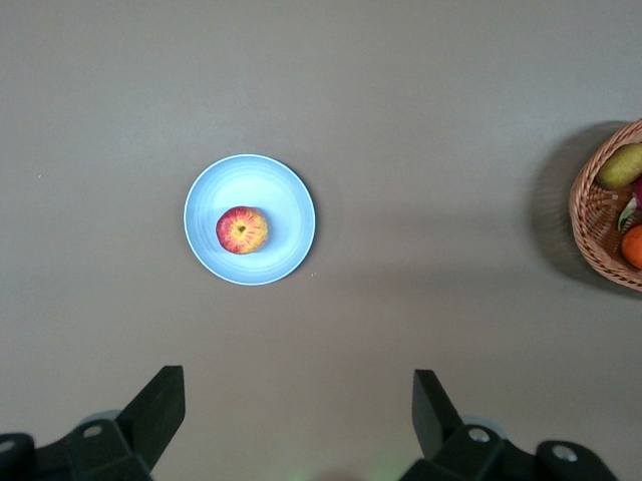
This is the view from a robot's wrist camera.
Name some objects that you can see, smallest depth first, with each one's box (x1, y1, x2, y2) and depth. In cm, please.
green pear: [596, 143, 642, 190], 51.7 cm
red apple: [216, 206, 268, 255], 55.2 cm
brown wicker basket: [569, 119, 642, 292], 58.3 cm
blue plate: [184, 154, 315, 286], 59.5 cm

